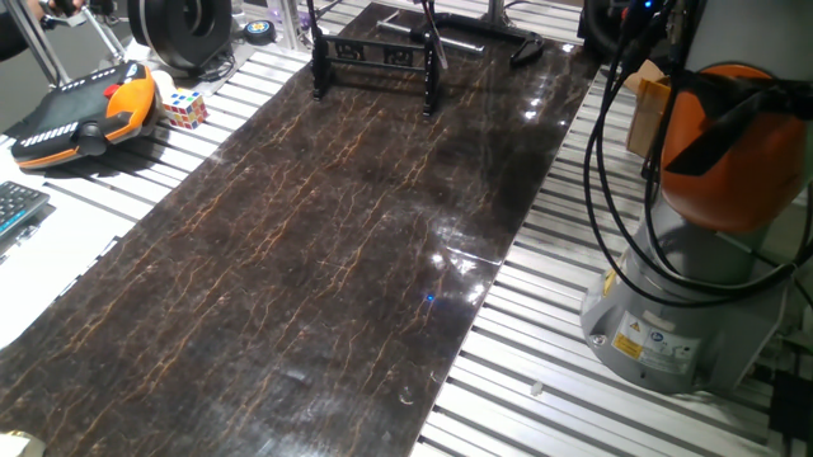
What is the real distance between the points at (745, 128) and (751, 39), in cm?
6.8
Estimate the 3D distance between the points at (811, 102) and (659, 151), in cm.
12.1
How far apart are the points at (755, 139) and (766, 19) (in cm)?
9.0
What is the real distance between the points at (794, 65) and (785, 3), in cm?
4.6
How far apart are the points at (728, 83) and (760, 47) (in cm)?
3.3
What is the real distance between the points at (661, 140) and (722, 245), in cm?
10.9
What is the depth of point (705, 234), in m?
0.52
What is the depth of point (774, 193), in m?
0.48
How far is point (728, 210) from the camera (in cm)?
49.6
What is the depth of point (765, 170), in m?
0.47
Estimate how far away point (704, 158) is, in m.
0.49
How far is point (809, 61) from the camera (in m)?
0.43
